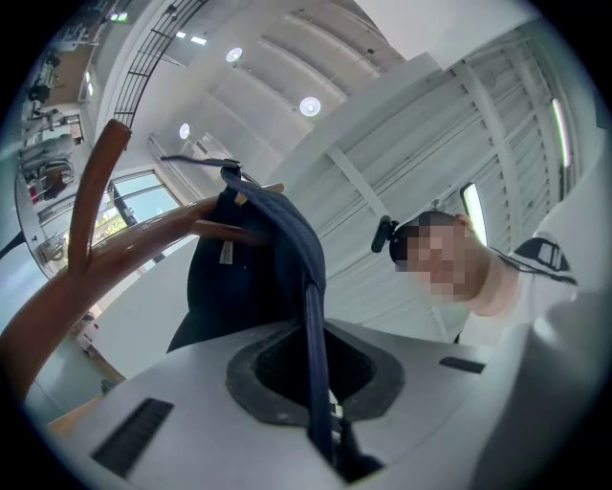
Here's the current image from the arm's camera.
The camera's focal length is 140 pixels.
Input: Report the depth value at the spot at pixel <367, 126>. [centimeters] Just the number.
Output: 113
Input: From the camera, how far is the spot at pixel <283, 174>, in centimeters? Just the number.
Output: 128
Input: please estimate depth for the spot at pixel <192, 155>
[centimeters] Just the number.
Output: 371
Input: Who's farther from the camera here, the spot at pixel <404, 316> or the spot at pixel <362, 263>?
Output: spot at pixel <404, 316>
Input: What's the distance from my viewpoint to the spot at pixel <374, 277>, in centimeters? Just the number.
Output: 202
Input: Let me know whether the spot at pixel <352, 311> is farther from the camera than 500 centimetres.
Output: no
